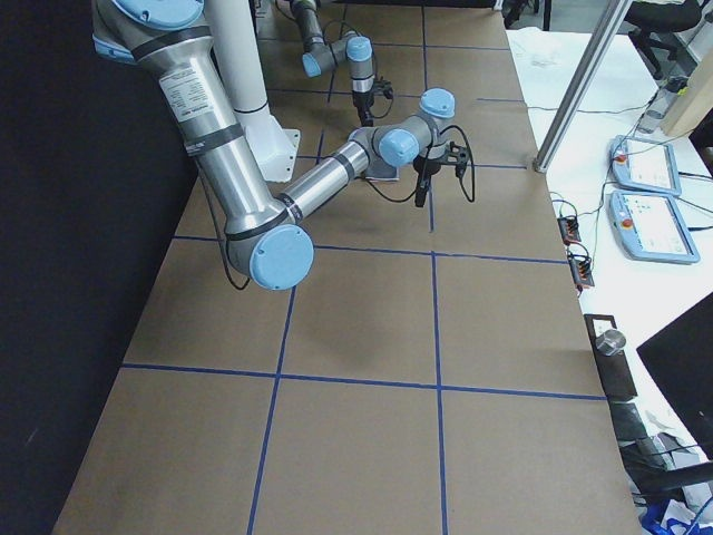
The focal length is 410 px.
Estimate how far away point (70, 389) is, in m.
0.99
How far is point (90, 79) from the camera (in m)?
0.94
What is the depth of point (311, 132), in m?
1.56
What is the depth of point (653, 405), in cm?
107.8
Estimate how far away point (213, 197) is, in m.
1.36
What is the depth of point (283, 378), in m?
1.02
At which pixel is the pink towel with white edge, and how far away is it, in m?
(379, 169), 1.430 m
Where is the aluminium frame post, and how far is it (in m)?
(611, 18), 1.020 m
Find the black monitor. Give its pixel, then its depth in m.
(680, 357), 0.883 m
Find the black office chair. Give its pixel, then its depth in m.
(654, 18), 2.982 m
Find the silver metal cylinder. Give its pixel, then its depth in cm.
(611, 341), 109.0 cm
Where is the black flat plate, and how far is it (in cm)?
(615, 372), 106.4 cm
